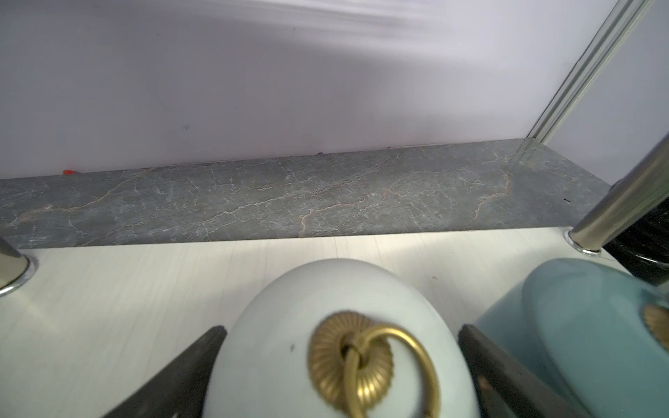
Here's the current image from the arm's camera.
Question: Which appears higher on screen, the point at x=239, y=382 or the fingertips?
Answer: The fingertips

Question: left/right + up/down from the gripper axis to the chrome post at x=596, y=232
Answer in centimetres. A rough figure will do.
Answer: Right by 24 cm, then down by 3 cm

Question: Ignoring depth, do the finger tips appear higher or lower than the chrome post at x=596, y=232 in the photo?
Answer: Lower

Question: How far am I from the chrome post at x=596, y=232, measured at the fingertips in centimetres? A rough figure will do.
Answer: About 27 cm

